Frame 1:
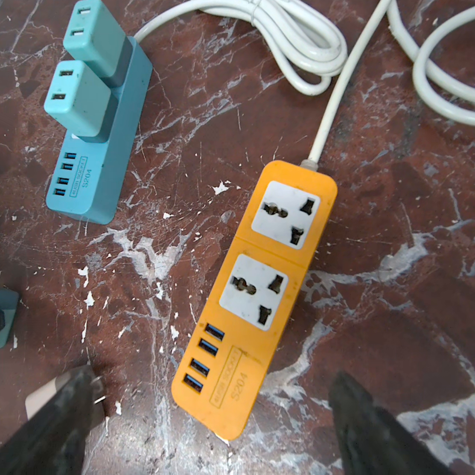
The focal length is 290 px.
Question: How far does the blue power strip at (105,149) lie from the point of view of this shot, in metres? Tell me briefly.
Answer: I'd estimate 0.241 m.

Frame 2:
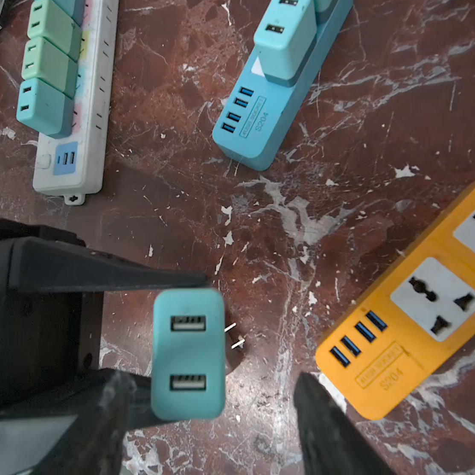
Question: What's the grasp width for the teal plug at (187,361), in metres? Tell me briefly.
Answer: Around 0.025 m, I'd say.

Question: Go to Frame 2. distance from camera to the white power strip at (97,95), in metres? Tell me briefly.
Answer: It's 0.322 m away.

